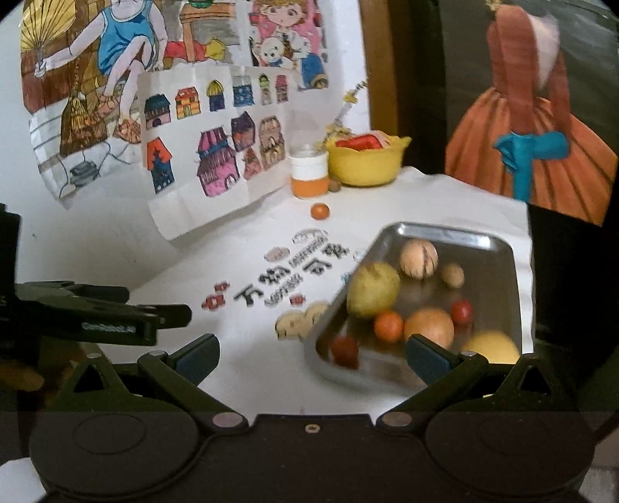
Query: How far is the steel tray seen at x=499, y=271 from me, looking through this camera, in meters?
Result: 0.327 m
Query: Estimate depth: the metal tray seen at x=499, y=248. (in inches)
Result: 14.1 in
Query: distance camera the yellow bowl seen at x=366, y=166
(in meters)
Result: 0.567 m
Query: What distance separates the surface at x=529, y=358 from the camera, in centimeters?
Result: 7.1 cm
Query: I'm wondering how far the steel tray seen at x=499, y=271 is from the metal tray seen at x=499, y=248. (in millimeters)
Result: 53 mm
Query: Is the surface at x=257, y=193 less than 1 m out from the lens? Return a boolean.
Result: true
